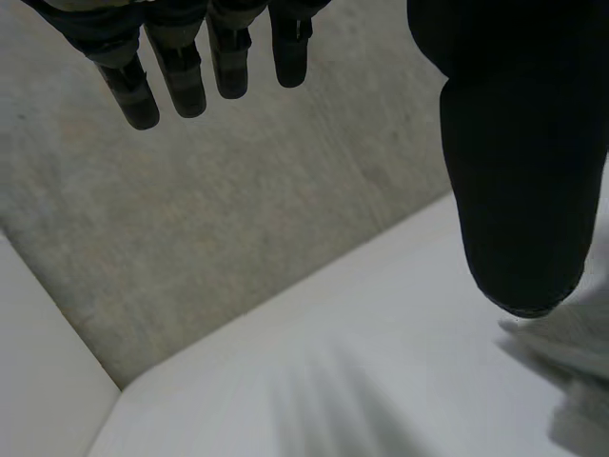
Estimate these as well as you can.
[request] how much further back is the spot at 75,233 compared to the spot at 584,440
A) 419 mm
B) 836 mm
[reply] A) 419 mm
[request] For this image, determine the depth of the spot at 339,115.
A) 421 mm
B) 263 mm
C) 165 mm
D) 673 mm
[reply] D) 673 mm
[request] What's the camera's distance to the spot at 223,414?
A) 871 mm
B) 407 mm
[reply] B) 407 mm
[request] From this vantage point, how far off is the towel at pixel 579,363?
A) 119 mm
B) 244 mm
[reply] B) 244 mm
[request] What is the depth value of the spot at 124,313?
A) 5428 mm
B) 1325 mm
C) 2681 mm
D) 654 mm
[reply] D) 654 mm
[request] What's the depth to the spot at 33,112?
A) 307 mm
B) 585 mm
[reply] B) 585 mm
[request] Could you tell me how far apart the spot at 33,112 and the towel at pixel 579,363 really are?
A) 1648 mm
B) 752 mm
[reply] B) 752 mm
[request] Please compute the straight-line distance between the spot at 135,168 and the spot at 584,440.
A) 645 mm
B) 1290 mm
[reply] A) 645 mm
